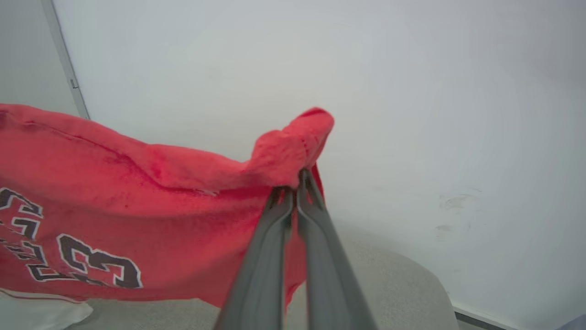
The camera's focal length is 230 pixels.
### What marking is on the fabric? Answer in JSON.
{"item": "fabric", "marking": "large dark characters with white outlines"}

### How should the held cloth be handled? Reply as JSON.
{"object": "cloth", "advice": "Keep a firm grip on the edge and move it slowly so it doesn't slip or snag."}

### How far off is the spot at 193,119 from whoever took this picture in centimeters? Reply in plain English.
That's 72.1 cm.

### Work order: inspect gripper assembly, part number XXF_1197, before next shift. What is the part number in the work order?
The part number is XXF_1197.

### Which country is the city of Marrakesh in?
Marrakesh is in Morocco.

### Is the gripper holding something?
Yes, it is.

